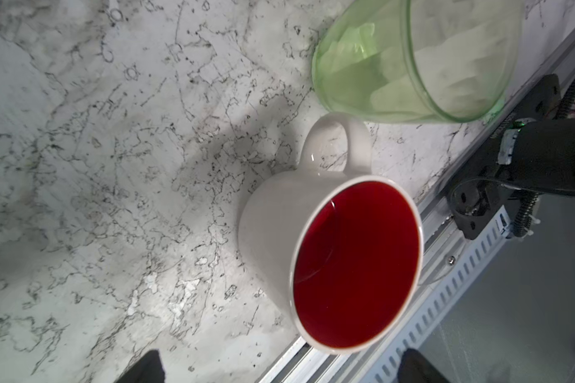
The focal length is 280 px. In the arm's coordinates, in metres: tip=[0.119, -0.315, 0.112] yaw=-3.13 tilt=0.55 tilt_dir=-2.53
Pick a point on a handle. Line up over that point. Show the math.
Handle: pixel (359, 139)
Where the gripper would land: (207, 264)
Offset right in the image ≈ 0.065 m
Offset up in the image ≈ 0.074 m
Image right, in the arm's axes = (cos(yaw), sin(yaw)) = (cos(-3.13), sin(-3.13)) = (-1.000, -0.012)
Image up, in the arm's axes = (-sin(yaw), cos(yaw)) = (0.012, -1.000)
Move = offset right × image right + offset up × image up = 0.065 × (-1.000, -0.012) + 0.074 × (0.012, -1.000) = (-0.064, -0.075) m
Goal = tip + move = (0.119, -0.315) + (-0.064, -0.075) = (0.055, -0.390) m
Length of the move = √((-0.064)² + (-0.075)²) = 0.099 m
Lined up before moving (within 0.02 m)? 0.099 ≥ 0.02, so no
